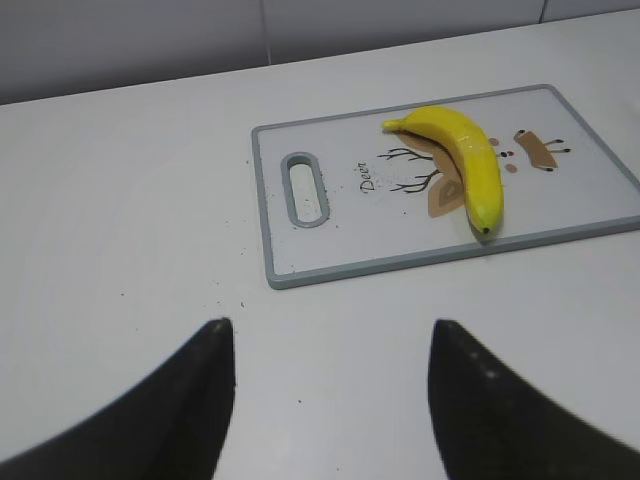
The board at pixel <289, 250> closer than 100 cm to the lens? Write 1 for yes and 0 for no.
1

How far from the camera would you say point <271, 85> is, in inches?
~24.9 in.

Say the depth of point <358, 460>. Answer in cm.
~32.9 cm.

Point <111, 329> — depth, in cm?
~40.4 cm.

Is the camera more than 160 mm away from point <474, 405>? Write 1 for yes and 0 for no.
0

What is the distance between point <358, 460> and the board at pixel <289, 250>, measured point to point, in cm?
~18.5 cm.

